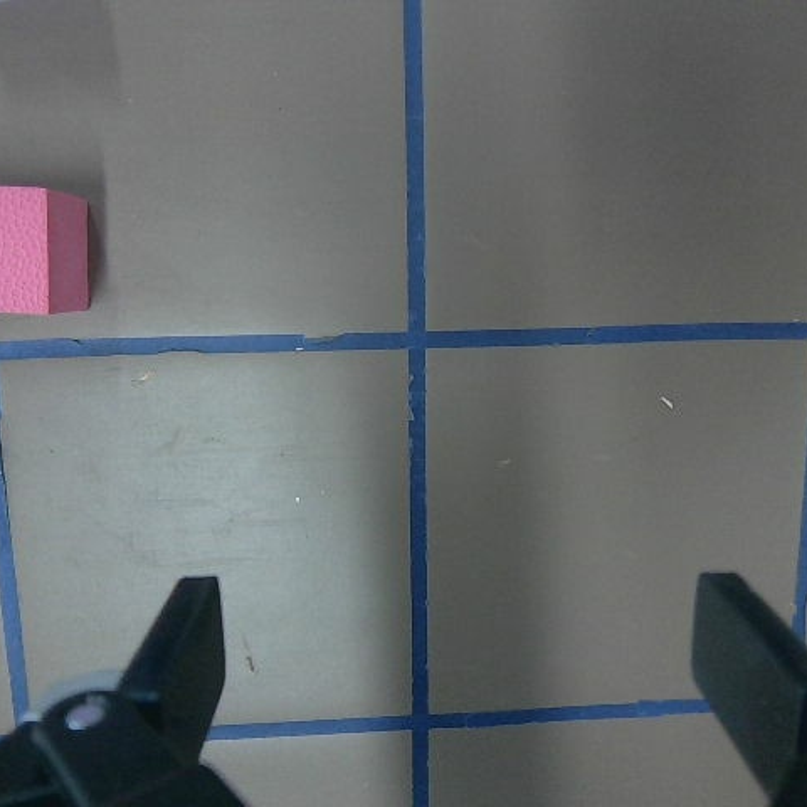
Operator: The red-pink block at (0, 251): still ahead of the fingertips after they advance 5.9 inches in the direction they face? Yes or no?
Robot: yes
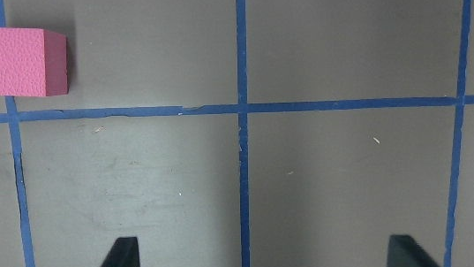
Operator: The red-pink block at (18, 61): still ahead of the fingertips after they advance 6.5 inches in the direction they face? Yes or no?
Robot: yes
